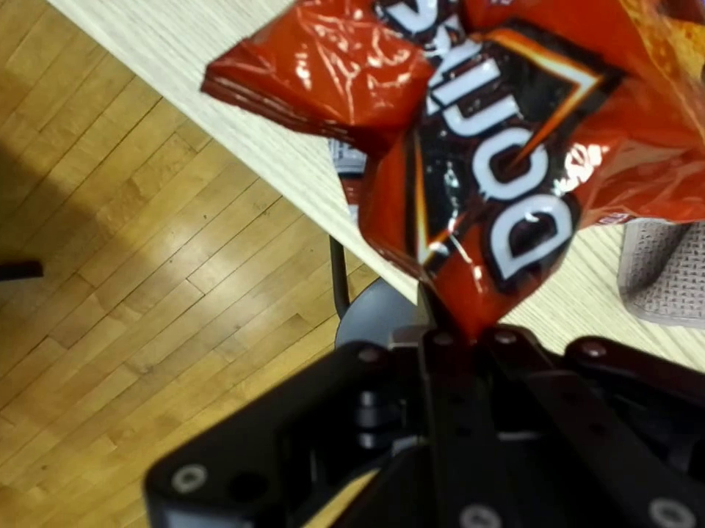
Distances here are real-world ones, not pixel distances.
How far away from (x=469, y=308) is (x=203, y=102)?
0.735 ft

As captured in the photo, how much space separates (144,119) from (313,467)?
1059mm

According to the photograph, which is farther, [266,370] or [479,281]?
[266,370]

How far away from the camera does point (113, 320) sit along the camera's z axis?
1.281m

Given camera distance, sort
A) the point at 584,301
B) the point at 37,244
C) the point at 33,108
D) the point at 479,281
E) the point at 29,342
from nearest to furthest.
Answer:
the point at 479,281 → the point at 584,301 → the point at 33,108 → the point at 37,244 → the point at 29,342

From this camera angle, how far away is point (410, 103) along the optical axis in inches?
4.78

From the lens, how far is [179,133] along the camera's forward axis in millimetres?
1047

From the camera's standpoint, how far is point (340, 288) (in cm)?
76.0

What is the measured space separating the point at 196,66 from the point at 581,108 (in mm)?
229

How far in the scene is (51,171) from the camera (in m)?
1.092

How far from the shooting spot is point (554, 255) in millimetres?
123

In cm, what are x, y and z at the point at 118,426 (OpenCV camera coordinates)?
(-63.8, 44.3, 146.0)

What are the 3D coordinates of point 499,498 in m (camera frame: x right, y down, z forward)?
(0.020, 0.031, 0.072)

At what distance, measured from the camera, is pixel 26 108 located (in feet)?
3.375

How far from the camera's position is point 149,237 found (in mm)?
1164

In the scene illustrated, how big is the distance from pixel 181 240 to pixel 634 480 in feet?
3.836

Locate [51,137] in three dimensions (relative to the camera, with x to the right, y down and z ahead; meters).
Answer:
(-0.599, -0.252, 1.056)

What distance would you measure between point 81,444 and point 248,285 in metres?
0.748

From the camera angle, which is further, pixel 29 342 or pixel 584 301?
pixel 29 342

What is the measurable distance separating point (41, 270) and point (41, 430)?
54.5 centimetres

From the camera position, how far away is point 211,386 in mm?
1382

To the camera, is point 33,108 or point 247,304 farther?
point 247,304

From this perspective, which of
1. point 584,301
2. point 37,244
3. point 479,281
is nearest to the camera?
point 479,281
